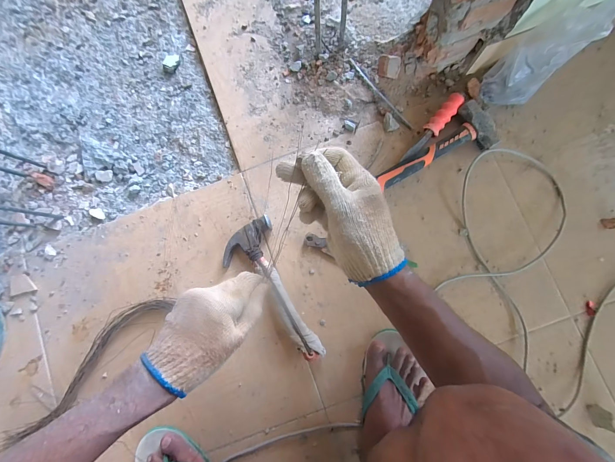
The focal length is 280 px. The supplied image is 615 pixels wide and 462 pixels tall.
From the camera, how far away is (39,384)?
0.55 metres

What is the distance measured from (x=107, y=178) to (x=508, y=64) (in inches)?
31.83

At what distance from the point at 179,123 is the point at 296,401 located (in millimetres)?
623

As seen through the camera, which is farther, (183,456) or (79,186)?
(79,186)

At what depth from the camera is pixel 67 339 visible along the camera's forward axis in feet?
1.83

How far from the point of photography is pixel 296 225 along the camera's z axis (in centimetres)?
57.1

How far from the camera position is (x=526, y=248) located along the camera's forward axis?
0.53m

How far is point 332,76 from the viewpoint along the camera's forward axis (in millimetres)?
584

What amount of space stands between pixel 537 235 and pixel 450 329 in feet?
1.20

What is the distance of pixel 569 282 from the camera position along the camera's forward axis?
1.679ft

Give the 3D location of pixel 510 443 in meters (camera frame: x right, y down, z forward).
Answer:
(0.100, 0.104, 0.138)

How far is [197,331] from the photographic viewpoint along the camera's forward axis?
0.926 feet

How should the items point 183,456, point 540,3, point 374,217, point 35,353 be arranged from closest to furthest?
point 374,217, point 540,3, point 183,456, point 35,353

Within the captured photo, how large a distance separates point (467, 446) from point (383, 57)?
630 mm

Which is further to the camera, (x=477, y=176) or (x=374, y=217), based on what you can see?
(x=477, y=176)

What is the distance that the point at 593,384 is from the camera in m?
0.48

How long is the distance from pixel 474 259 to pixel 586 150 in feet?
0.94

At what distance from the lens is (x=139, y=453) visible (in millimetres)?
504

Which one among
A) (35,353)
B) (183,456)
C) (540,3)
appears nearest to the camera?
(540,3)

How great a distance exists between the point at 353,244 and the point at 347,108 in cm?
41.8

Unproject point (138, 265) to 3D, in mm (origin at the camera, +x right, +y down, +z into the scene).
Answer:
(-345, 71, 577)

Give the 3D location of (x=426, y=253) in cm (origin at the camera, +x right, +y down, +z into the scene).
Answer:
(23.3, 4.5, 55.0)

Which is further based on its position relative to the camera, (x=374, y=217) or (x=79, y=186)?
(x=79, y=186)
